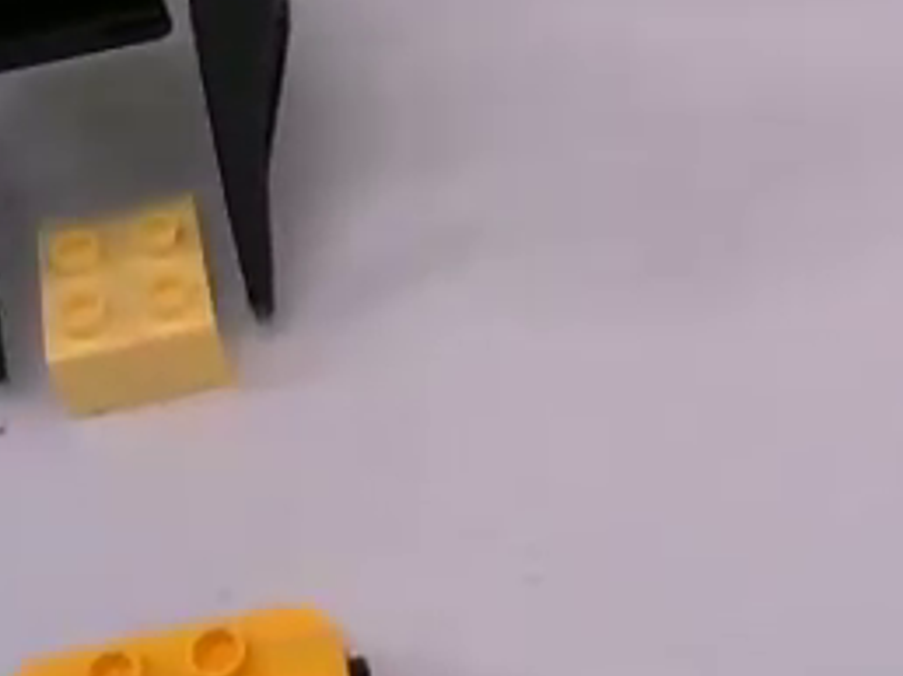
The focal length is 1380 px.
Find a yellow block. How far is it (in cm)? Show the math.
Pixel: (131, 338)
Endpoints: (107, 222), (146, 400)
Size in pixels = √((146 − 107)² + (400 − 222)²) = 182 px
Real size ≈ 3.7 cm
Depth = focal length × real size / size in pixels = 1380 × 3.7 / 182 = 28.1 cm
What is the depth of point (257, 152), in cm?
26.3
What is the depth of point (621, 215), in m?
0.304
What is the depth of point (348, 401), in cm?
27.1
